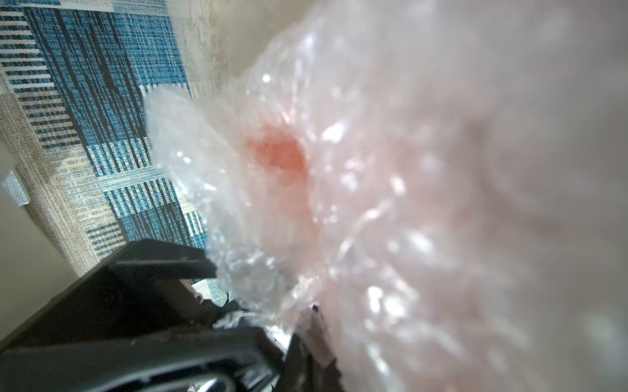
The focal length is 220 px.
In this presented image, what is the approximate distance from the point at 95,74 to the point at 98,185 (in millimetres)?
237

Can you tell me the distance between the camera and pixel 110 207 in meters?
0.554

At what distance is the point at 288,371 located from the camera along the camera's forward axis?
6.2cm

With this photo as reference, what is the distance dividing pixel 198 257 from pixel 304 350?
60 millimetres

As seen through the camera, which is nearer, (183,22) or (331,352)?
(331,352)

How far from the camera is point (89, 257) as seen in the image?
1.798ft

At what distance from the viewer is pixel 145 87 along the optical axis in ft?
1.798

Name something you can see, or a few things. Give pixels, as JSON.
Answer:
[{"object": "film", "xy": [408, 203]}]

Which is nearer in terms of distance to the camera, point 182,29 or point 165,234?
point 182,29

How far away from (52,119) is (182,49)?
0.316m

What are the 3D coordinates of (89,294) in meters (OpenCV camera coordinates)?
(-0.091, 0.039, 0.090)

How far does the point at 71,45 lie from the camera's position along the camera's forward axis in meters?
0.471

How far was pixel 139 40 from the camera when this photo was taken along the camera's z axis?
0.528 meters

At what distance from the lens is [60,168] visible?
49.4 cm

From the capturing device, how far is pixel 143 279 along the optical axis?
0.336ft

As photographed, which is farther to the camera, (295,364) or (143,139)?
(143,139)

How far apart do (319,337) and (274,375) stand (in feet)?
0.057

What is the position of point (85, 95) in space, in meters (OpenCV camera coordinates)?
(-0.507, -0.208, 0.495)
